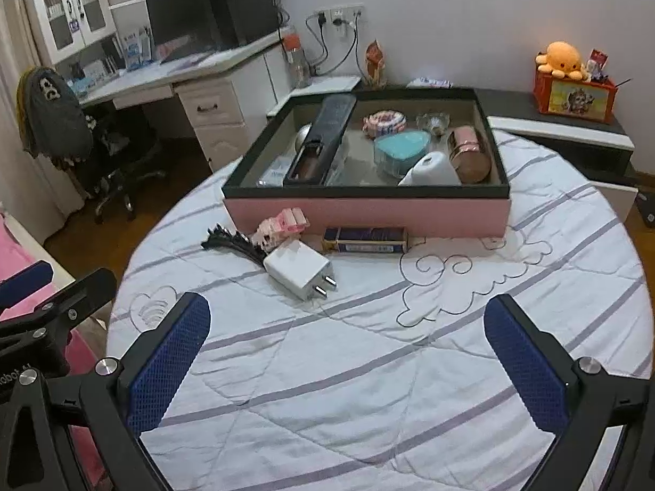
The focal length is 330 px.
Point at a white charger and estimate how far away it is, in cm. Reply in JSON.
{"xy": [296, 266], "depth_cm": 28.2}
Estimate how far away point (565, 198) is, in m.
0.30
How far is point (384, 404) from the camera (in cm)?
19.2
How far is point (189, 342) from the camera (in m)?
0.09
